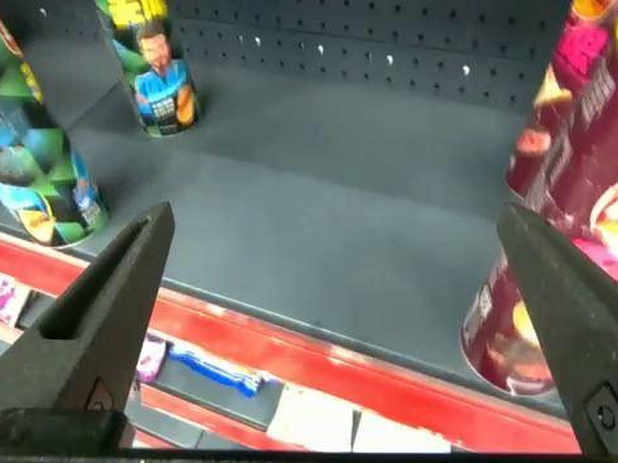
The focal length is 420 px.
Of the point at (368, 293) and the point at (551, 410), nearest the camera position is the point at (551, 410).
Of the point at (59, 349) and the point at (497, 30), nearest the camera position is the point at (59, 349).
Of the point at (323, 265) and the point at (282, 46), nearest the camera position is the point at (323, 265).
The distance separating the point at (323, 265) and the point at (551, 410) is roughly 17 cm.
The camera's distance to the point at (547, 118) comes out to 31 cm.
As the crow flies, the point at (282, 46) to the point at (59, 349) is 46 cm.
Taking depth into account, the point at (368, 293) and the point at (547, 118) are 18 cm apart.
